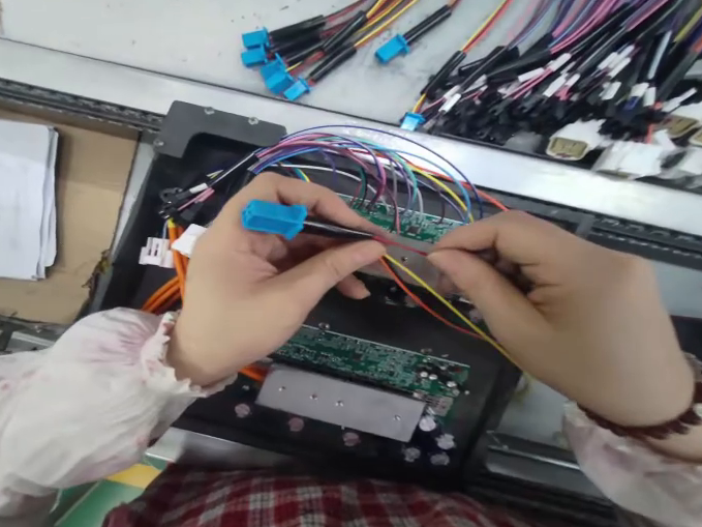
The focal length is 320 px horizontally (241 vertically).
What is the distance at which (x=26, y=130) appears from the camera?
300 millimetres

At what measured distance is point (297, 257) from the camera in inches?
6.65

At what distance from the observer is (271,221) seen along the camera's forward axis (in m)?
0.12

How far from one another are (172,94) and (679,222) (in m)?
0.40

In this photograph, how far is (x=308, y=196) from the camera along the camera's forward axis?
0.13m

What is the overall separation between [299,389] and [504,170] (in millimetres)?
256

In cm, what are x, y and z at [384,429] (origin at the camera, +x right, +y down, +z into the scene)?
(2.1, 15.0, 22.0)

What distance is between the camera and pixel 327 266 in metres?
0.15

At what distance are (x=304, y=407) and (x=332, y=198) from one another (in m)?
0.19

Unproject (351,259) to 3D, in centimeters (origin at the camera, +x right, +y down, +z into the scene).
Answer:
(-0.1, -0.2, 15.2)

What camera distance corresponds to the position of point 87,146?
1.076ft

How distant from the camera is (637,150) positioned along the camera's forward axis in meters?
0.26

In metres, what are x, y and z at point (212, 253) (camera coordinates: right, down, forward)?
(-0.056, -0.006, 0.125)

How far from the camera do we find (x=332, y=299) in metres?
0.25

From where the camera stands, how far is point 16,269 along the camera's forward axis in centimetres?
30.7

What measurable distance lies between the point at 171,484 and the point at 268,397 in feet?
0.36

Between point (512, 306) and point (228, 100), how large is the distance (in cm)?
26.4
